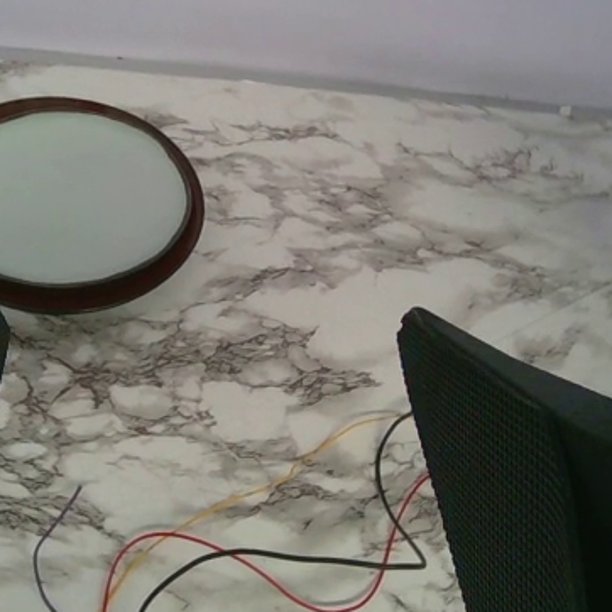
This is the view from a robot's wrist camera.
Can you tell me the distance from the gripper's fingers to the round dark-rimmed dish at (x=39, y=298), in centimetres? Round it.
28 cm
